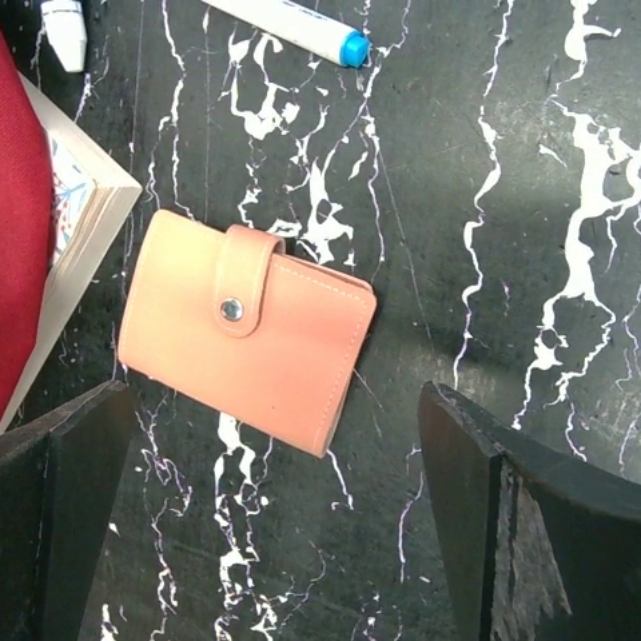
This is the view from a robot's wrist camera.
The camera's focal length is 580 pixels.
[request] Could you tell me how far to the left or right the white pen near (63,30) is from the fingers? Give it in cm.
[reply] left 9.4 cm
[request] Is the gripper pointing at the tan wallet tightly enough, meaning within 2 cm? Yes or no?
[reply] no
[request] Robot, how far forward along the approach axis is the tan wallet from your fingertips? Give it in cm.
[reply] 6.8 cm
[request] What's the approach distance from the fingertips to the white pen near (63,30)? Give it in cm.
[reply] 17.8 cm
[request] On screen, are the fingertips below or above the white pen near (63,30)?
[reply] below
